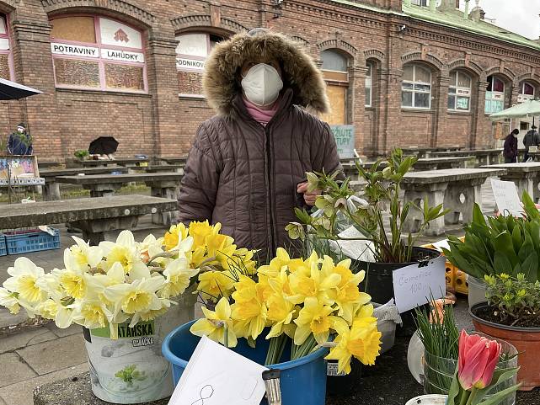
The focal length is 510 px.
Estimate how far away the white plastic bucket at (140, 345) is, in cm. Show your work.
Opposite edges: (192, 293), (97, 397)
Physical size ~ 30.2 cm
Size in pixels = sqrt((192 - 97)**2 + (397 - 293)**2) = 141 px
Depth = focal length * physical size / size in pixels = 510 * 30.2 / 141 = 109.2 cm
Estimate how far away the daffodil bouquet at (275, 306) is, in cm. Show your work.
Opposite edges: (190, 328), (380, 349)
Physical size ~ 29.8 cm
Size in pixels = sqrt((380 - 190)**2 + (349 - 328)**2) = 191 px
Depth = focal length * physical size / size in pixels = 510 * 29.8 / 191 = 79.6 cm
